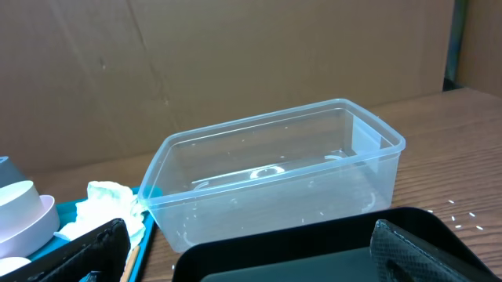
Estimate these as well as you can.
Q1. The small pale round bowl at 27,241: lateral and vertical shift needed to align the TCP? No need to be exact. Spell it out.
A1. Thirteen inches to the left, then eight inches down

Q2. How far must you still advance to be level with the small pale round bowl at 27,241? No need to be exact. Spell it out.
A2. Eight inches

